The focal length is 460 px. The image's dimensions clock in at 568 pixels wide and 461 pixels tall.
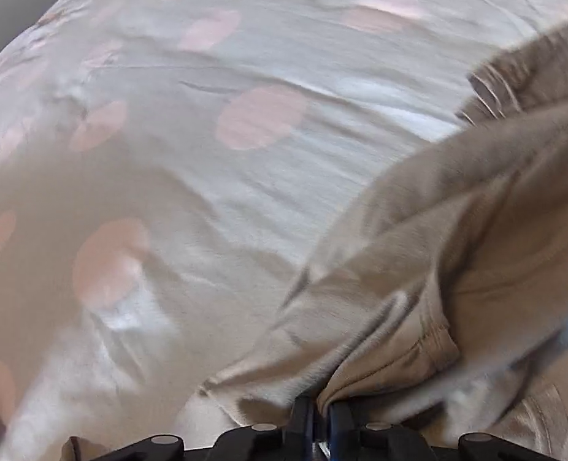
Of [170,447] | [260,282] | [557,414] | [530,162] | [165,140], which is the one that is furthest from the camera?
[165,140]

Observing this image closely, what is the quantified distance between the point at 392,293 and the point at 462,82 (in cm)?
19.4

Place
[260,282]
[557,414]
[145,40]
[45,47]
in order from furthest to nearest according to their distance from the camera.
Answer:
[45,47] → [145,40] → [260,282] → [557,414]

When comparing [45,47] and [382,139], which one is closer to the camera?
[382,139]

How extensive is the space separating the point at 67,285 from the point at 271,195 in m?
0.168

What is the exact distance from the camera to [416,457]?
8.0 centimetres

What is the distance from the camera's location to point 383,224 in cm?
19.4

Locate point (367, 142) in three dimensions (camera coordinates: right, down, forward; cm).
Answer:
(5.2, -5.6, 28.2)

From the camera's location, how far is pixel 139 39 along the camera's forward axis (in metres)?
0.515

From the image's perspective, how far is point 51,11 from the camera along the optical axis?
0.881 metres

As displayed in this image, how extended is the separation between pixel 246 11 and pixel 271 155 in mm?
234

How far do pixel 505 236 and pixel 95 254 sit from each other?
27.3 cm

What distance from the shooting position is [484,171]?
19.7cm

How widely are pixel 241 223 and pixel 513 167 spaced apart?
161 millimetres

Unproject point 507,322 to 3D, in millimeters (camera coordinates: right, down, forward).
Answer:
(85, 33, 157)

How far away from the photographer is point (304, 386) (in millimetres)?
150

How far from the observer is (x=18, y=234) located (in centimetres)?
38.1

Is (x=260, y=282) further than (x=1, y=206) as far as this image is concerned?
No

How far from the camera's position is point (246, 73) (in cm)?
37.6

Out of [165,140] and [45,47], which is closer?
[165,140]

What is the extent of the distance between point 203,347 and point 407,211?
0.434ft

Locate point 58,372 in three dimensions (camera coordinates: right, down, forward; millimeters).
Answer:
(-157, 91, 276)

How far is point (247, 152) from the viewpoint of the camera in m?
0.315
